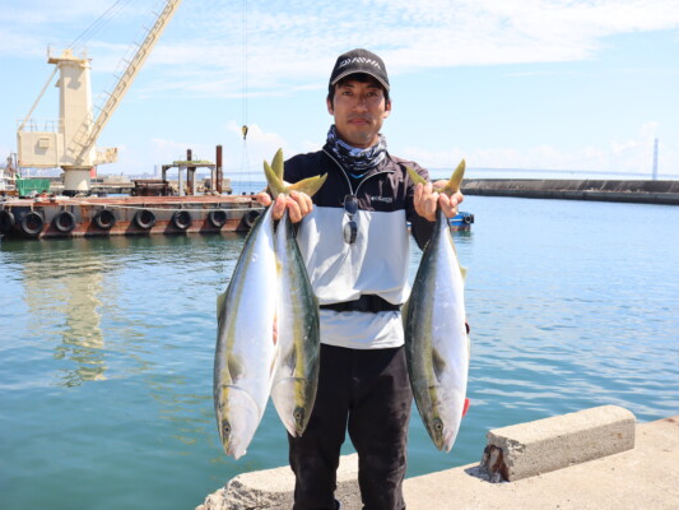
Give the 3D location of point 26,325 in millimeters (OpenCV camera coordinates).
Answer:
(-6519, 1472, 13198)

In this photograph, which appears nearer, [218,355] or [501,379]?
[218,355]

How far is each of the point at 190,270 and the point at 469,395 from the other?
46.9ft

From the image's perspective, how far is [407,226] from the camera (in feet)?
10.2

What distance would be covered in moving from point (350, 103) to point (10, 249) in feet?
87.9

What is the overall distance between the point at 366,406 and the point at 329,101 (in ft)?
4.83

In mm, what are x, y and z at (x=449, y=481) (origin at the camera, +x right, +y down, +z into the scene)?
(782, 1613, 4457)

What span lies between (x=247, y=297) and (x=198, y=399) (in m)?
6.45

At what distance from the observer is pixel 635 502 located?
4134mm

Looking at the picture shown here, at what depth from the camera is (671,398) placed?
894cm

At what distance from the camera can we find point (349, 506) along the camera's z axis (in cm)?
415

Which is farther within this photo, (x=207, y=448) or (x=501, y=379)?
(x=501, y=379)

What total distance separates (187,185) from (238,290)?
3748cm

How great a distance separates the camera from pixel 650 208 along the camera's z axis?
65.0m

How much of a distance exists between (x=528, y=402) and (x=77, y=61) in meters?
40.2

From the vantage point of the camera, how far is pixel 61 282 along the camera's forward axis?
749 inches

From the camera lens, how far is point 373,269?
2.99m

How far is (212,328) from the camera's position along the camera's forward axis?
1293 centimetres

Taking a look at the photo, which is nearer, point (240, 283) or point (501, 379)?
point (240, 283)

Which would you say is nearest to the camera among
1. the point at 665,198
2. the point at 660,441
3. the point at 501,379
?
the point at 660,441

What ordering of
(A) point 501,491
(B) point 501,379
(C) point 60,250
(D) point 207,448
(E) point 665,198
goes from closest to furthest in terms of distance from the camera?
1. (A) point 501,491
2. (D) point 207,448
3. (B) point 501,379
4. (C) point 60,250
5. (E) point 665,198

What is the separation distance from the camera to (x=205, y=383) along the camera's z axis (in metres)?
9.33

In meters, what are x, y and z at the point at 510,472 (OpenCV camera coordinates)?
(1.21, 1.54, 4.43)
